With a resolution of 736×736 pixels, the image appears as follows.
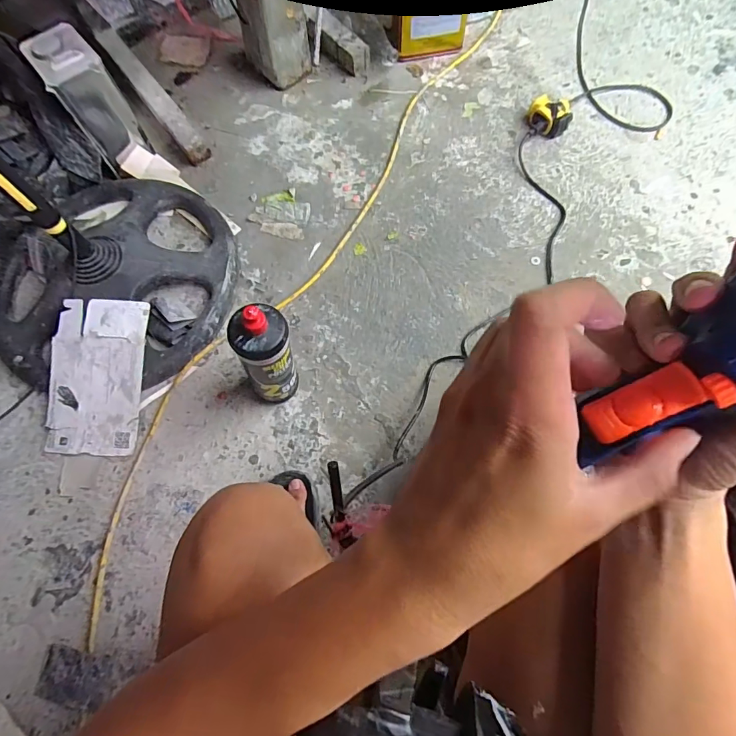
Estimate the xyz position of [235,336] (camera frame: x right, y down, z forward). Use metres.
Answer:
(-0.180, -0.043, 0.603)

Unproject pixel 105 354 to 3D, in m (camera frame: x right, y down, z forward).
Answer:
(-0.479, -0.025, 0.807)

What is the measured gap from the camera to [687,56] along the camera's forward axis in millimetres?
1071

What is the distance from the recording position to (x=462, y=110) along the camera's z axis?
40.93 inches

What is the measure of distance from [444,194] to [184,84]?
28.61 inches

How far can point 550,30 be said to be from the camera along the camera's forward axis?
111.6 cm

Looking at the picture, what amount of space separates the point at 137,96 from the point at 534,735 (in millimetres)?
1357

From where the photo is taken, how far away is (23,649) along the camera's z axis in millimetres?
689

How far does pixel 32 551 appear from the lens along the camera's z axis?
745mm

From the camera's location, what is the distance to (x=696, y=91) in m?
1.027

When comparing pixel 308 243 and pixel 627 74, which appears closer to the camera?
pixel 308 243

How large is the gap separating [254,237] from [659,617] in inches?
35.59

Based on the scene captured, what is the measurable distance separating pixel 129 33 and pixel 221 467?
1.161 m

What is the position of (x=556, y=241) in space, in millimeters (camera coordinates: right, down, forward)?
(387, -260, 907)

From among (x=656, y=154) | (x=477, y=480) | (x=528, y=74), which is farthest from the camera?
(x=528, y=74)

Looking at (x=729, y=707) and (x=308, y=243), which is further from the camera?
(x=308, y=243)

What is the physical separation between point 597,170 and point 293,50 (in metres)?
0.744

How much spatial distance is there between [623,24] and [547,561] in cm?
145.4

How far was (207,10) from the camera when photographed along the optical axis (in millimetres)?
1191

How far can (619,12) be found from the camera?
3.704ft

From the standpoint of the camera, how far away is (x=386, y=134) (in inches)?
40.34

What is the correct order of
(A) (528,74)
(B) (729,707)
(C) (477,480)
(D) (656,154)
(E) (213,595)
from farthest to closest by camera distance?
(A) (528,74) > (D) (656,154) > (E) (213,595) > (B) (729,707) > (C) (477,480)
